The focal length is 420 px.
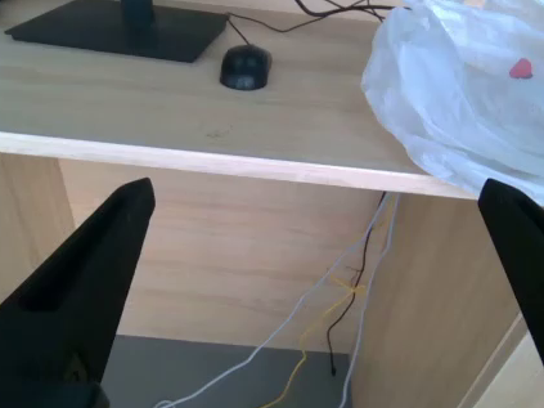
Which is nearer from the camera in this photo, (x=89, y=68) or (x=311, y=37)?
(x=89, y=68)

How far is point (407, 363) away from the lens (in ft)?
2.355

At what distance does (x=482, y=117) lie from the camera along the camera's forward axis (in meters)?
0.258

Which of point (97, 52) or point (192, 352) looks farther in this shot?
point (192, 352)

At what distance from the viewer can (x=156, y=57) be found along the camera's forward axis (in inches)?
18.46

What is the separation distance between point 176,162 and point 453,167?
198 mm

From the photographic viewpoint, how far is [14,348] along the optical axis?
0.072m

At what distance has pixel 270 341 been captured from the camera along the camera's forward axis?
1.167 metres

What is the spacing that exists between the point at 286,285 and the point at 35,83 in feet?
2.505

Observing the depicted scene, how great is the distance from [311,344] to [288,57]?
0.859 m

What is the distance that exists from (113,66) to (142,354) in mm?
932

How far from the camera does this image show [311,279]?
1.027 m

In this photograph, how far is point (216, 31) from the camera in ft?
1.770

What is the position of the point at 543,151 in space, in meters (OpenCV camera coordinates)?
(0.160, -0.031, 0.241)

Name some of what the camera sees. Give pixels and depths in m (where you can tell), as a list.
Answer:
- black mouse [244,64]: 0.416 m
- white plastic shopping bag [527,85]

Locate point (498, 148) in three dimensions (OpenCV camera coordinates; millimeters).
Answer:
(143, -35, 259)

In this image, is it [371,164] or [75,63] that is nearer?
[371,164]

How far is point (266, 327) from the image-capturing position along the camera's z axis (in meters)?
1.149
